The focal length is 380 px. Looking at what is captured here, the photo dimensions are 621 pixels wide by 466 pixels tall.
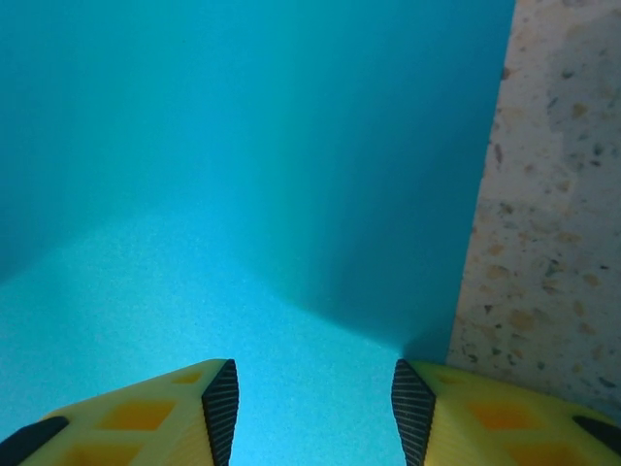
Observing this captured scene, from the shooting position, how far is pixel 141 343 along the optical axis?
158mm

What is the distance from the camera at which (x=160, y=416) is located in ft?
0.22

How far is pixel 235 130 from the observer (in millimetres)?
101

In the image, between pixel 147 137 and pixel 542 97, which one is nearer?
pixel 542 97

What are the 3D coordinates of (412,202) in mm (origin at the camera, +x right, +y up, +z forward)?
(21, 7, 78)

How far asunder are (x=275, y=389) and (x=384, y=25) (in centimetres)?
10.6

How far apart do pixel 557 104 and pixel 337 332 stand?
69mm

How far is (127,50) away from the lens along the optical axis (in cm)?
11.5

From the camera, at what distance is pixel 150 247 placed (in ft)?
0.45

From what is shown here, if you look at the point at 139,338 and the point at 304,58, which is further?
the point at 139,338

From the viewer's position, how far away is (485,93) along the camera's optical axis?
0.07 meters

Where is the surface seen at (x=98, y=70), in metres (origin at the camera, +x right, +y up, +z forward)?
(-0.070, 0.055, 0.123)

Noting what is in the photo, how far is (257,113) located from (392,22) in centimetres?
3.9

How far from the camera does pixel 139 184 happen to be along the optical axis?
0.425 ft

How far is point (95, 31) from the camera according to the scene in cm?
12.0

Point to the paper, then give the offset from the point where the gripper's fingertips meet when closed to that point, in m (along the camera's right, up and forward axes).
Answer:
(243,194), offset (-0.021, 0.046, 0.013)

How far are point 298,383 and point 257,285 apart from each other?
3.3 centimetres
